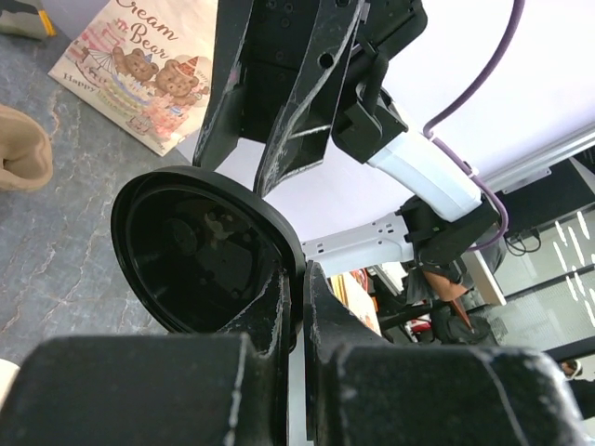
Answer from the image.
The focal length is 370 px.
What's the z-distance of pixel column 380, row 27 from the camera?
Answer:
27.5 cm.
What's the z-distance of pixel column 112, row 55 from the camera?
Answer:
52.4 cm.
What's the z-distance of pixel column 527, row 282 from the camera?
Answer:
387.2 cm.
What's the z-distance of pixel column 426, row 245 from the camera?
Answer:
49.7 cm.
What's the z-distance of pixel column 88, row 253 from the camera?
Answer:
46.5 cm.
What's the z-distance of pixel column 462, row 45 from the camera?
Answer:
61.8 cm.
